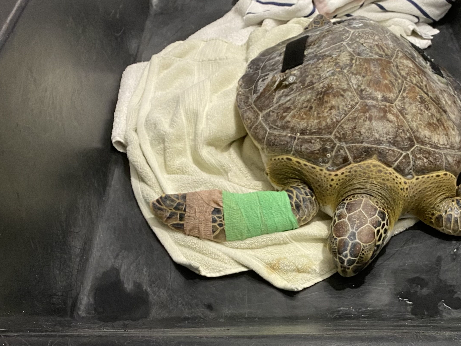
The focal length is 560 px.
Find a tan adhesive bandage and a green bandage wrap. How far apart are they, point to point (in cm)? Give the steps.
Tan adhesive bandage: pixel (201, 212), depth ~ 80.3 cm
Green bandage wrap: pixel (256, 213), depth ~ 80.7 cm
Gap across the image ~ 7.9 cm
Depth gap = 80.7 - 80.3 = 0.4 cm
Distance = sqrt(gap across the image**2 + depth gap**2) = sqrt(7.9**2 + 0.4**2) = 7.9 cm
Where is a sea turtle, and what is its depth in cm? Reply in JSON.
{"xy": [362, 138], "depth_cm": 78.9}
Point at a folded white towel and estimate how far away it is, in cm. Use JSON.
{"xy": [213, 149], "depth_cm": 91.9}
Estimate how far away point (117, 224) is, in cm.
87.5
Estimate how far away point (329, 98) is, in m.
0.814
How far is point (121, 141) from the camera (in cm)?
93.3
